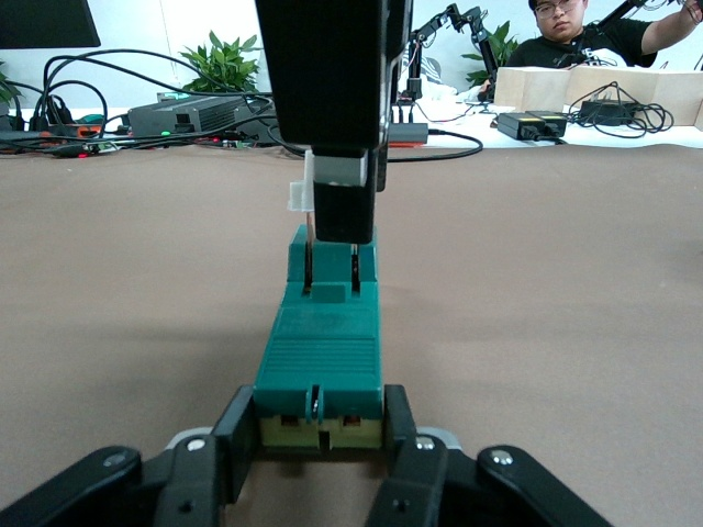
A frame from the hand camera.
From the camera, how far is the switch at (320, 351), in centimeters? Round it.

approx. 15 cm

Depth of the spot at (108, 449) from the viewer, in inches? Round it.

approx. 4 in

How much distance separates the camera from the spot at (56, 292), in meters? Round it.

approx. 0.26 m

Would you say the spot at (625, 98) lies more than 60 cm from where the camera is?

yes

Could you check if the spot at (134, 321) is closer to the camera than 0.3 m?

yes

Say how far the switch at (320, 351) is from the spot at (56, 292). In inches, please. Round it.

approx. 8 in

